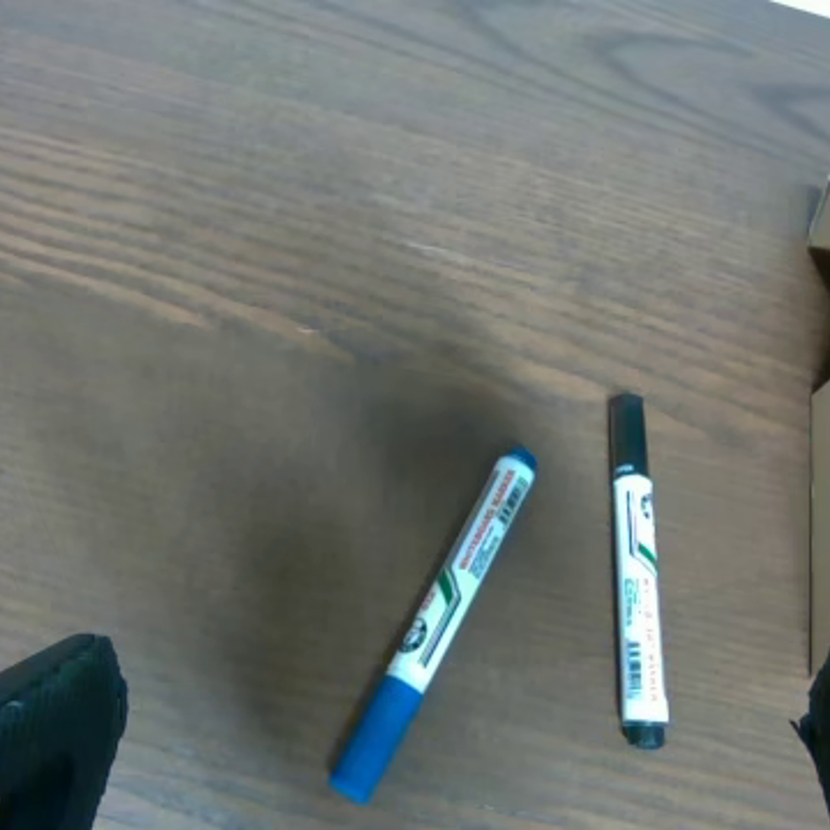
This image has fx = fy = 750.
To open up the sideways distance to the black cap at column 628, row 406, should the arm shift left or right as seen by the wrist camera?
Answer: left
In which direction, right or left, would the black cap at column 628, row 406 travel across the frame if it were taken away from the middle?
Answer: right
